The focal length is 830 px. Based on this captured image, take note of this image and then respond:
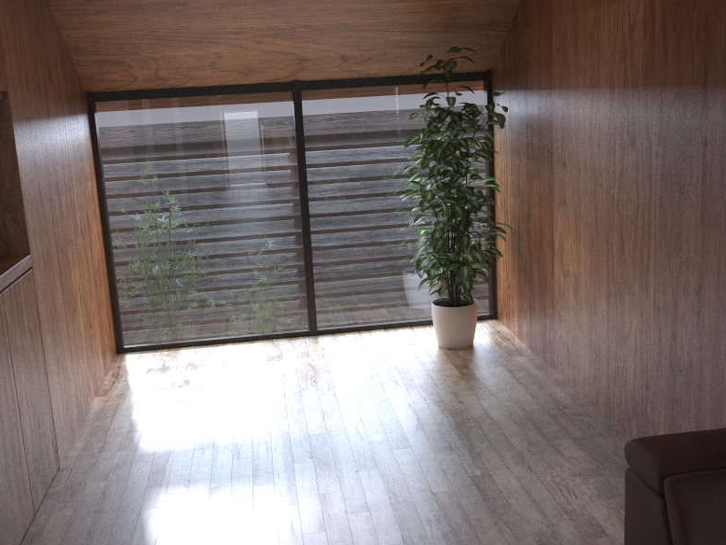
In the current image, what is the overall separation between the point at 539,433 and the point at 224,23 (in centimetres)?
256

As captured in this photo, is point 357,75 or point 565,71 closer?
point 565,71

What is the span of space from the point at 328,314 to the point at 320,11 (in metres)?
1.87

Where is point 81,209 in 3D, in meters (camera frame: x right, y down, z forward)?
(-1.47, -0.33, 4.32)

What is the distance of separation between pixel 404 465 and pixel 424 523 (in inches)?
18.1

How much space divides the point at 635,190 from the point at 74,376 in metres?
2.63

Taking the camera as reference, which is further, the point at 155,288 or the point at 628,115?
the point at 155,288

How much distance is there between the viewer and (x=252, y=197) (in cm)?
497

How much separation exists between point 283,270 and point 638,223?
244cm

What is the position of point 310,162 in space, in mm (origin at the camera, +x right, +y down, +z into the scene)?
(-315, -661, 4977)

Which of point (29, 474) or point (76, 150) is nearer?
point (29, 474)

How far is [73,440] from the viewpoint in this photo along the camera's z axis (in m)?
3.76

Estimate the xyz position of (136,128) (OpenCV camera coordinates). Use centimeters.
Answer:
(-132, -84, 480)

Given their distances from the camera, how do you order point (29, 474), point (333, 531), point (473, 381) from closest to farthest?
1. point (333, 531)
2. point (29, 474)
3. point (473, 381)

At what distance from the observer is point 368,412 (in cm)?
389

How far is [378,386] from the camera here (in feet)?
13.9

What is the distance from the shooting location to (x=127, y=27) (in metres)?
4.18

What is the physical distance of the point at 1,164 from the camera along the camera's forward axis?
3.21 meters

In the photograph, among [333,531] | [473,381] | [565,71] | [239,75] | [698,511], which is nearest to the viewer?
[698,511]

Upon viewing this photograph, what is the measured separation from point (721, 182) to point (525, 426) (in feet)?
4.80

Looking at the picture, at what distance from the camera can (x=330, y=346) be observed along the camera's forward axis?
16.2ft

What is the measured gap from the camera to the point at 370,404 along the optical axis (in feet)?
13.1

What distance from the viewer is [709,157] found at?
268 centimetres
